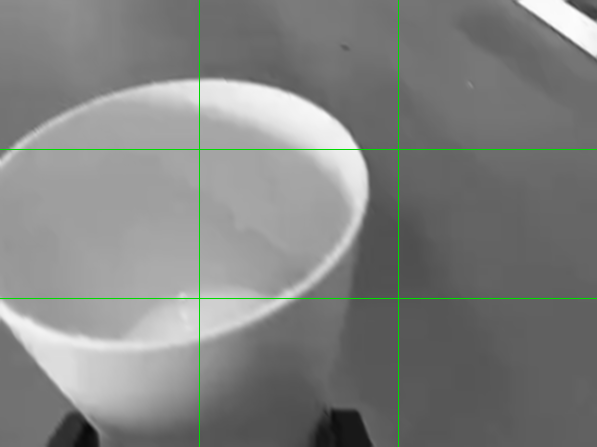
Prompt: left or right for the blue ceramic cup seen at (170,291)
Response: left

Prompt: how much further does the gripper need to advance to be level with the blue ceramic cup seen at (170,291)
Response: around 2.0 centimetres

